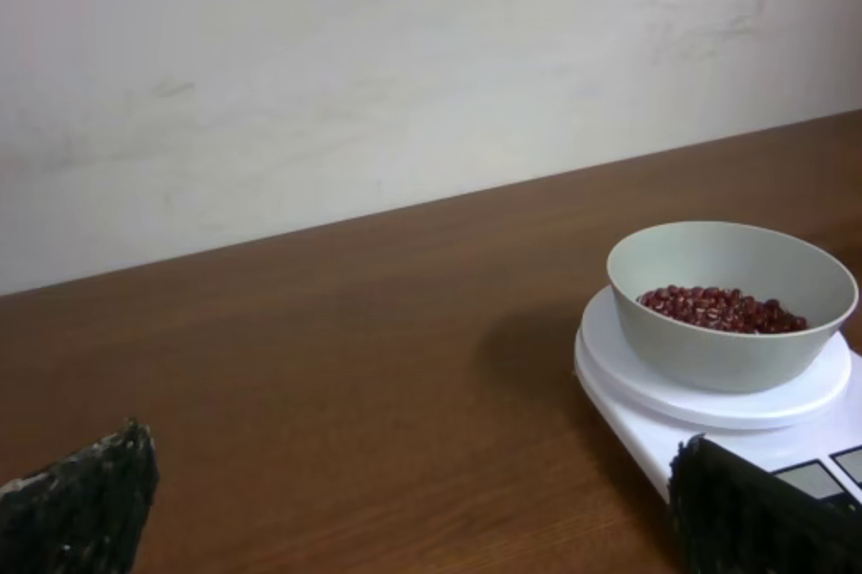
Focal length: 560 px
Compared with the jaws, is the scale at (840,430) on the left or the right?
right
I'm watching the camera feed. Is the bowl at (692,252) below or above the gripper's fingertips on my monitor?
above
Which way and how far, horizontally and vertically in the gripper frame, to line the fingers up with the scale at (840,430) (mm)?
right 211 mm, then down 122 mm
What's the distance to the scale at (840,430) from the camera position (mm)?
276 mm
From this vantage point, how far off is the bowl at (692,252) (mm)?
353 mm
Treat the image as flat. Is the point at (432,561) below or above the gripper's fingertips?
below
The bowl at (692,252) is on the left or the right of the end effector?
right
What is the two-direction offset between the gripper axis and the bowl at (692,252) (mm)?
right 172 mm, then down 74 mm
